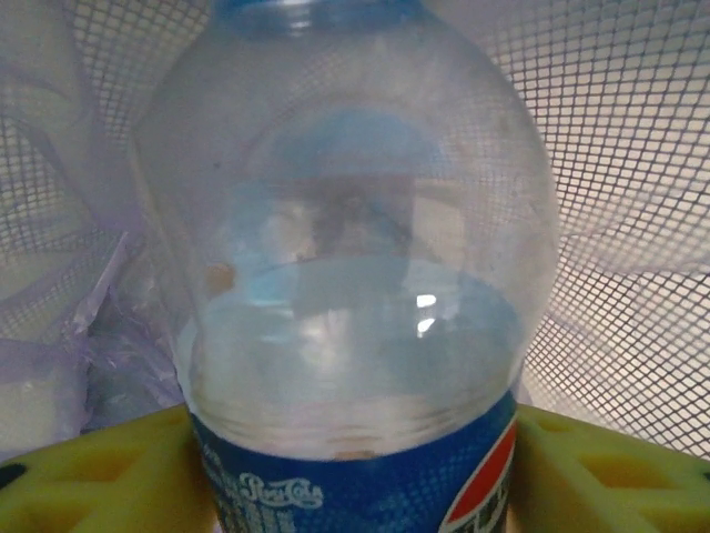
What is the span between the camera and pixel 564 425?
0.078 metres

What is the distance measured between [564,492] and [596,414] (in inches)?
10.37

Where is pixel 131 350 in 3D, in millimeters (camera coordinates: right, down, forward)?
(-120, 45, 230)

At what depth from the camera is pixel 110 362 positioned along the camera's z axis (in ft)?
0.746

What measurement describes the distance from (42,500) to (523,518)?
78 mm

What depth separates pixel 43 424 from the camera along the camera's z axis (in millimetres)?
217

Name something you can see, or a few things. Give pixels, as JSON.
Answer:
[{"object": "clear bottle", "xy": [355, 255]}]

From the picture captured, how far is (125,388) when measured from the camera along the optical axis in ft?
0.756

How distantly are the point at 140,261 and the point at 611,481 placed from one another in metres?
0.228

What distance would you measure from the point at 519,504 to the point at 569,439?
18 mm

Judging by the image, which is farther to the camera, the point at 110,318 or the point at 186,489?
the point at 110,318

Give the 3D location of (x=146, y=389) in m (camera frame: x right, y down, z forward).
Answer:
(-0.113, 0.067, 0.232)

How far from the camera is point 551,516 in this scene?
6.9cm

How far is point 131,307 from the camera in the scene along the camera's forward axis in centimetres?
23.2

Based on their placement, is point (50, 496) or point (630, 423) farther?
point (630, 423)

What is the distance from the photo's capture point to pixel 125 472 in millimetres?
65

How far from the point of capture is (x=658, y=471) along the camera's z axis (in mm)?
65

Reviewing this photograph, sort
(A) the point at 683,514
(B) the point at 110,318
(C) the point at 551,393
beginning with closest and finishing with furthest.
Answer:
(A) the point at 683,514, (B) the point at 110,318, (C) the point at 551,393
